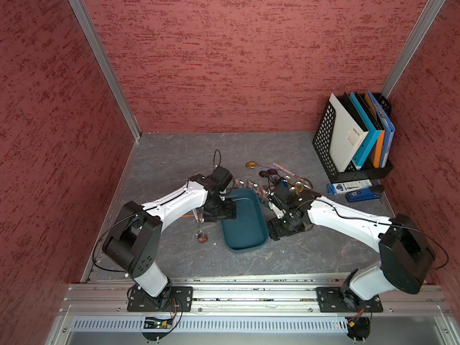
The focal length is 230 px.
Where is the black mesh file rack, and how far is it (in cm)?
(325, 142), 106.7 cm
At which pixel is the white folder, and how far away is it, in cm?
(347, 134), 87.2 cm
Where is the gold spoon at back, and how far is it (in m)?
(253, 164), 1.113 m
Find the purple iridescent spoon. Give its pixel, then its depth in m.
(270, 172), 1.077 m
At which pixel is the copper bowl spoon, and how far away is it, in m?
(202, 237), 0.865 m
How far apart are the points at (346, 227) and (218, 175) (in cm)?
38.4
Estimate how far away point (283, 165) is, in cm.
109.7
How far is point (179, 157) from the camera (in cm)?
113.2
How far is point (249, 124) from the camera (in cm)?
122.0
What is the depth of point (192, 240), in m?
0.878
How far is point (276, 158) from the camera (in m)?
1.137
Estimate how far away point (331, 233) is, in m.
0.900
